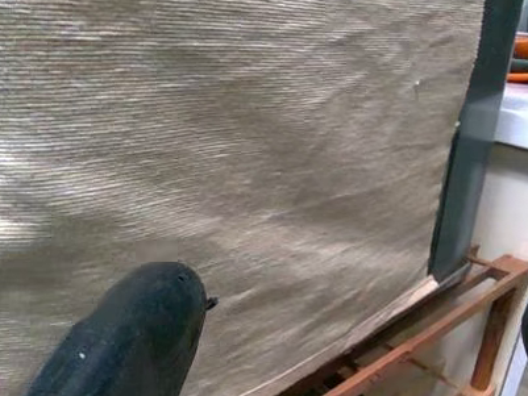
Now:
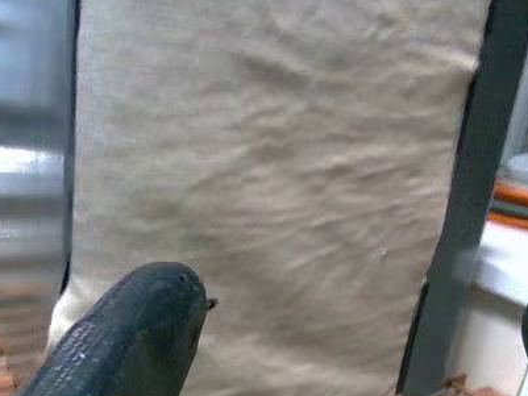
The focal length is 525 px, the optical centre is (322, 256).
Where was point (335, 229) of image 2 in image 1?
[359, 46]
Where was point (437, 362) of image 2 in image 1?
[465, 229]
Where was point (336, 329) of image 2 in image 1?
[367, 194]
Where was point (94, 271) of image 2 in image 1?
[12, 125]
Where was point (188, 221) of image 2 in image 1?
[157, 25]
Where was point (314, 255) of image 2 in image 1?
[337, 87]
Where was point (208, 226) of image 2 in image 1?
[189, 35]
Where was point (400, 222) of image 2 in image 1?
[433, 40]
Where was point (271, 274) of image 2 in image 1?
[286, 116]
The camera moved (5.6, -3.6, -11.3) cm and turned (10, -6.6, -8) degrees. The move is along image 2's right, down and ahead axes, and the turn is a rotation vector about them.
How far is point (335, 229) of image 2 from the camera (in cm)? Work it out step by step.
Same point in image 1: (359, 46)
Lens distortion: small
Corrected for the turn = (359, 46) rotated by (-10, 6.6, 8) degrees = (439, 154)
Parallax in x = 439 - 335 = 104 px
Pixels from centre = 439 - 322 = 117 px
Depth = (focal length * move right - pixels from centre * move ahead) / parallax = (525 * 5.6 - 117 * (-11.3)) / 104 = (2940 - (-1322.1)) / 104 = 4262.1 / 104 = 41.0 cm
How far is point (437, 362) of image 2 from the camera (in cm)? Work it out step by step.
Same point in image 1: (465, 229)
Lens distortion: small
Corrected for the turn = (465, 229) rotated by (-10, 6.6, 8) degrees = (530, 347)
Parallax in x = 530 - 437 = 93 px
Pixels from centre = 530 - 322 = 208 px
Depth = (focal length * move right - pixels from centre * move ahead) / parallax = (525 * 5.6 - 208 * (-11.3)) / 93 = (2940 - (-2350.4)) / 93 = 5290.4 / 93 = 56.9 cm
